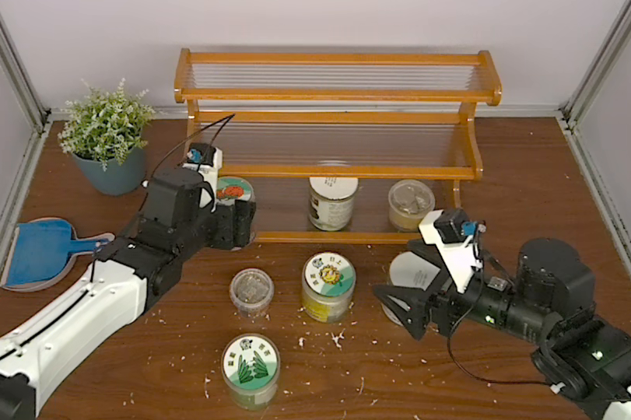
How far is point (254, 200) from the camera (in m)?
0.880
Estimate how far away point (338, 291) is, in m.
0.873
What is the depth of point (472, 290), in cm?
64.4
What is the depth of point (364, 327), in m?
0.924
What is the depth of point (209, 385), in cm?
86.1
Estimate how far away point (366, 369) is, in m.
0.880
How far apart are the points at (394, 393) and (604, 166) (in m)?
0.706
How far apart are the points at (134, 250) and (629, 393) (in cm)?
51.2
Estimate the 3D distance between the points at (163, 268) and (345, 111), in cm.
76.3
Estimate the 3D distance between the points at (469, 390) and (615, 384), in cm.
37.6
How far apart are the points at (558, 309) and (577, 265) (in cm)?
4.7
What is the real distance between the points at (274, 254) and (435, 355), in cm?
31.4
